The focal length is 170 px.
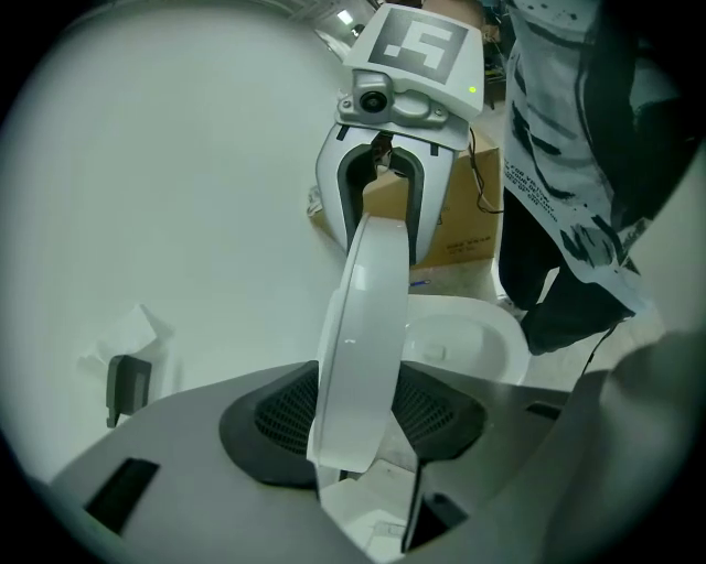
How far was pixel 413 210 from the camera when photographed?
11.4 cm

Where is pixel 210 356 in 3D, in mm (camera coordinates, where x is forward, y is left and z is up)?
(383, 434, -227)

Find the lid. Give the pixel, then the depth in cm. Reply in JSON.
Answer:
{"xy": [370, 329], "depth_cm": 8.7}

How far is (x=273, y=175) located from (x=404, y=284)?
824 mm

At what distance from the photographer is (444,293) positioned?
91.6cm

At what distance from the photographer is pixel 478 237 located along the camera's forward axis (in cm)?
70.3

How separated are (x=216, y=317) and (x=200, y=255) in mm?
200

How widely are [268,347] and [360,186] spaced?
0.62 m

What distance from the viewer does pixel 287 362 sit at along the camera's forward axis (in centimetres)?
60.3

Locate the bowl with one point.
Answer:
[469,346]

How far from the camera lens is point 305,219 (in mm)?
778

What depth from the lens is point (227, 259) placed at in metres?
0.47

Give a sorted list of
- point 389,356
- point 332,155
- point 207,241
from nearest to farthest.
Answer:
1. point 389,356
2. point 332,155
3. point 207,241

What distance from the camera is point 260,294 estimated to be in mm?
560

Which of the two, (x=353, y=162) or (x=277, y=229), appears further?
(x=277, y=229)

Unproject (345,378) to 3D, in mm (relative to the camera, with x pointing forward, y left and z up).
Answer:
(81, 5, -52)

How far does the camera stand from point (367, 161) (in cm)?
12.5

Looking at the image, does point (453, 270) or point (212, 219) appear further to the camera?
point (453, 270)
